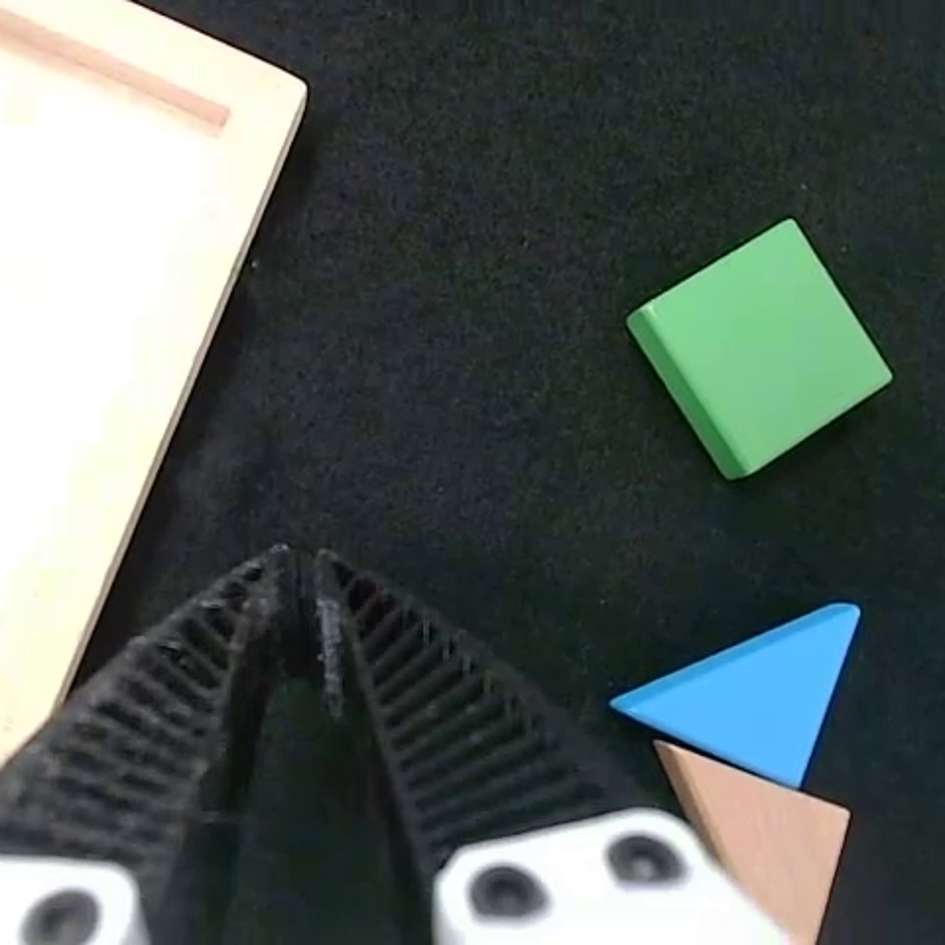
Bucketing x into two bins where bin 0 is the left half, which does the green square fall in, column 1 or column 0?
column 1
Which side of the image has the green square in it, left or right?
right
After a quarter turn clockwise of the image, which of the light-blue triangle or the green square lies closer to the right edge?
the green square
